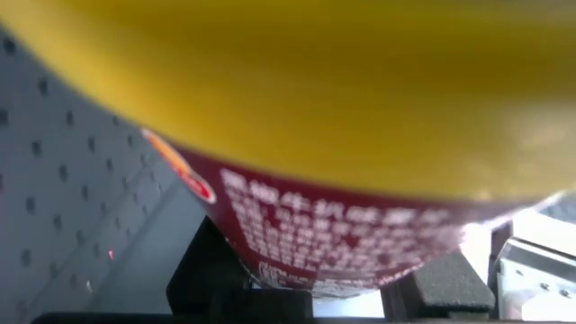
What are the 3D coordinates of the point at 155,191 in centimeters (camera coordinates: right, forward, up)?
(-12.8, 28.3, -2.5)

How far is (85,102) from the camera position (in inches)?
7.22

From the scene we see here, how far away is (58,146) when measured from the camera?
0.176 metres

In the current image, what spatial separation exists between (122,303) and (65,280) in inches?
2.09

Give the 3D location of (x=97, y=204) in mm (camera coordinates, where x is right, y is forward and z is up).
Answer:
(-142, 219, -29)

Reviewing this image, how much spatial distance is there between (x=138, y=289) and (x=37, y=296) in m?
0.073

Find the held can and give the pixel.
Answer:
(342, 229)

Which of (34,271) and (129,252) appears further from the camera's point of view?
(129,252)

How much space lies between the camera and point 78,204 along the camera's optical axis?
0.203 meters

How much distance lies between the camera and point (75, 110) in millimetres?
179

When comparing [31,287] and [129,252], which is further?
[129,252]

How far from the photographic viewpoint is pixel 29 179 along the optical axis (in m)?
0.166

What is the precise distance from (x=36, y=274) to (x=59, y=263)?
0.015 metres

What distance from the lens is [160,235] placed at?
28.4cm

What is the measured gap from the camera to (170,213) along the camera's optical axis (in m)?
0.298

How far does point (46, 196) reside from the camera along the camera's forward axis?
0.179 metres

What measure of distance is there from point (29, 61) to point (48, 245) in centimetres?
11.4
